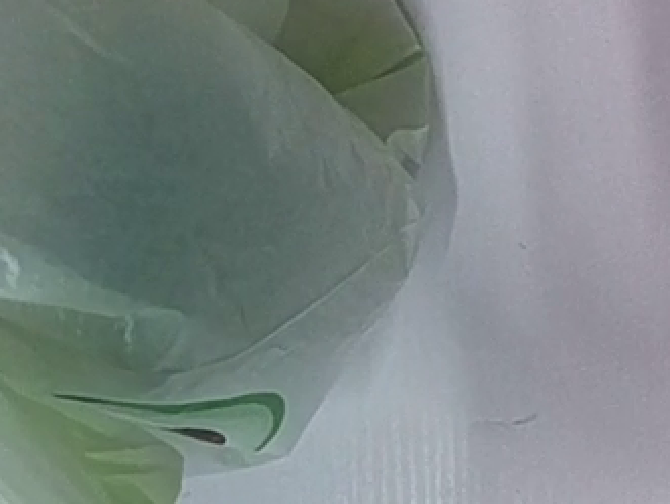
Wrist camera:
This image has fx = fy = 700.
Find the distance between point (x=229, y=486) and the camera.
23.1 centimetres.
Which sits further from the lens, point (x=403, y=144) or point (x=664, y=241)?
Point (x=403, y=144).
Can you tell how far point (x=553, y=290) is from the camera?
17.9 centimetres.
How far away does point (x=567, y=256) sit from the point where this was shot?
17.8 centimetres.
